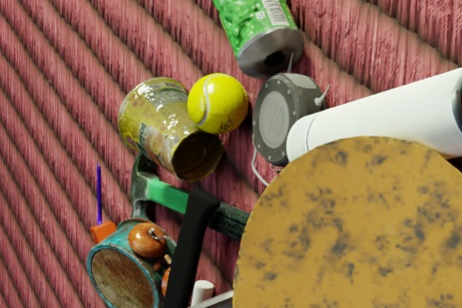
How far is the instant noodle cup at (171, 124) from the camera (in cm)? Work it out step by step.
Edge pixels: (135, 86), (200, 179)
Real size ~ 13.3 cm
Apparent size = sqrt((200 - 135)**2 + (179 - 86)**2) = 113 px
Focal length ~ 920 px
Distance from the camera = focal length * real size / apparent size = 920 * 13.3 / 113 = 108.3 cm
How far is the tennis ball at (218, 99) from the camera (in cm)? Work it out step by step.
Edge pixels: (186, 103), (249, 103)
Real size ~ 6.8 cm
Apparent size = 249 - 186 = 63 px
Distance from the camera = focal length * real size / apparent size = 920 * 6.8 / 63 = 99.3 cm
